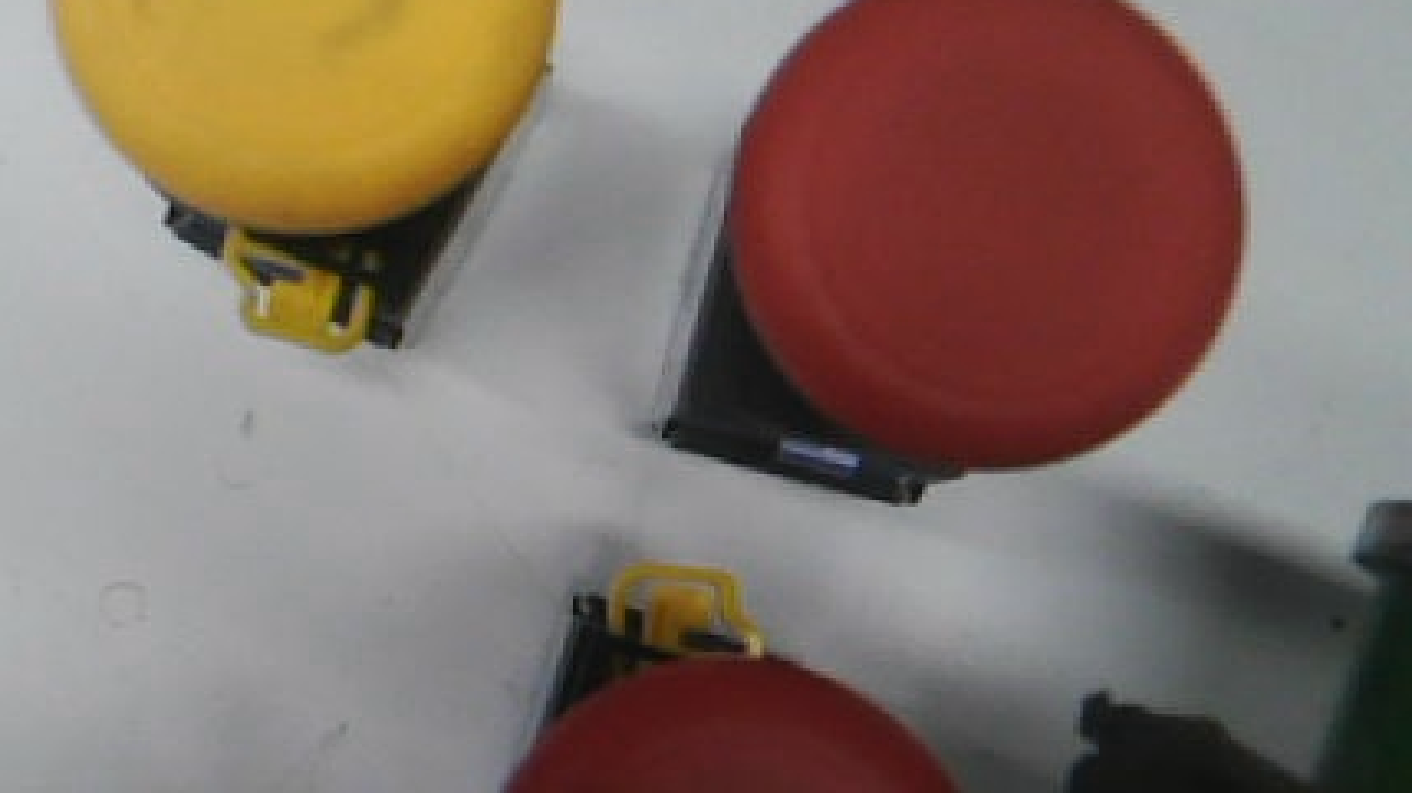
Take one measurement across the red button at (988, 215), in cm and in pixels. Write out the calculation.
True size ~ 3.8 cm
Edges: (732, 215), (1242, 215)
Size in pixels = 1242 - 732 = 510 px
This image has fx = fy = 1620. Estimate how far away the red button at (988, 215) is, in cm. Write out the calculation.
Depth = focal length * true size / size in pixels = 1620 * 3.8 / 510 = 12.1 cm
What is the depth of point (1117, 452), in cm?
19.6
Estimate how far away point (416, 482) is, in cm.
19.4
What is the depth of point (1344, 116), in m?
0.20
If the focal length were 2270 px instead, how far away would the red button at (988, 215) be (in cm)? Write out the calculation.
Depth = focal length * true size / size in pixels = 2270 * 3.8 / 510 = 16.9 cm
